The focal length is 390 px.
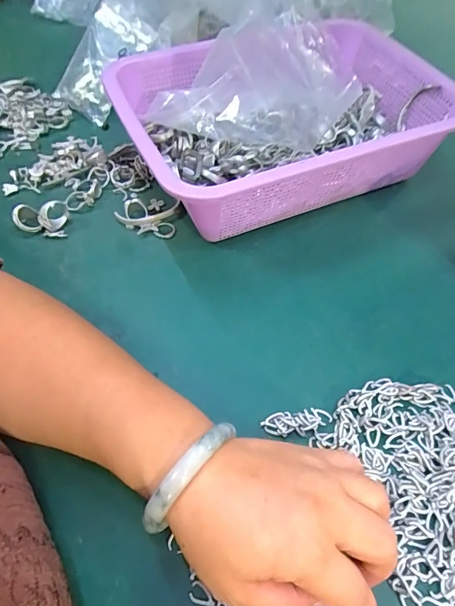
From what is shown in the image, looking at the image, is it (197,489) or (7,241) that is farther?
(7,241)

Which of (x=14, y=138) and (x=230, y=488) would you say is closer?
(x=230, y=488)

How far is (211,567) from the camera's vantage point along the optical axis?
0.564ft

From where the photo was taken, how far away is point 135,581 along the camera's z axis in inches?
8.44

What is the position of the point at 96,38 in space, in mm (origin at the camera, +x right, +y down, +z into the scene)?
(-151, -307, 496)

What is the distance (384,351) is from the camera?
0.301m

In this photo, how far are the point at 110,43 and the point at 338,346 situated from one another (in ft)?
1.414

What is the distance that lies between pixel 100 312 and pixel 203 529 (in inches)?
8.03

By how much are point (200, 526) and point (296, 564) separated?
46 mm

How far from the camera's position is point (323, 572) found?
0.163m

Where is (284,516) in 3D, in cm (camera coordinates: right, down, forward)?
(2.6, 9.6, 16.9)

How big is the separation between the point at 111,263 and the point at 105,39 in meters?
0.307

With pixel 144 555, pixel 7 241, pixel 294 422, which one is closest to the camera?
pixel 144 555

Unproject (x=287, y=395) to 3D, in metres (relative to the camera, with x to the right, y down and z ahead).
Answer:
(0.044, 0.067, 0.278)

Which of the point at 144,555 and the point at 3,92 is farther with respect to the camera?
the point at 3,92

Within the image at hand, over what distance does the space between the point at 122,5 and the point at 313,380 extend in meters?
0.493

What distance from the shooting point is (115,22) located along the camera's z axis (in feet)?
1.631

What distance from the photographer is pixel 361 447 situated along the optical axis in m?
0.252

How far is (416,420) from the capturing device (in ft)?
0.860

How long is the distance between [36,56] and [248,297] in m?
0.561

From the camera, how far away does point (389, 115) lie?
17.44 inches

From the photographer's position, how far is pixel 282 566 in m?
0.162

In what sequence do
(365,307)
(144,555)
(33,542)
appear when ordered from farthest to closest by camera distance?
(365,307) > (144,555) > (33,542)
